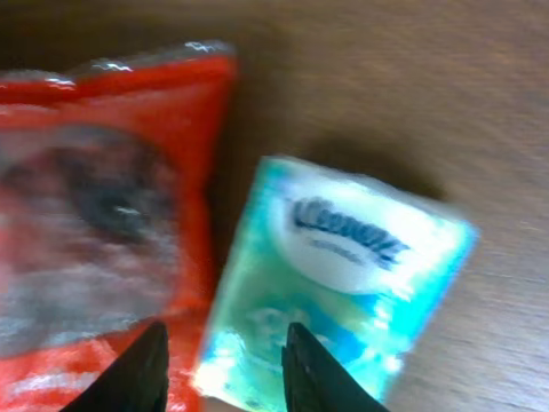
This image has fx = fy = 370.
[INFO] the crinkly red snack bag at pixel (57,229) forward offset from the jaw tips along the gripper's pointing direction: 2.6 cm.
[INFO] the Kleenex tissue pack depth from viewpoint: 9.0 cm.
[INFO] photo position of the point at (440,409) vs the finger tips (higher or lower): Lower.
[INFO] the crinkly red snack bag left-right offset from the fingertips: 5.0 cm to the left.
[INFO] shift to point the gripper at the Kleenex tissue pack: 2.8 cm to the right and 1.6 cm up.
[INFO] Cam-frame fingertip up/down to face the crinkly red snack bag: Up.
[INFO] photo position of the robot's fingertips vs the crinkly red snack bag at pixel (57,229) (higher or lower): Lower.
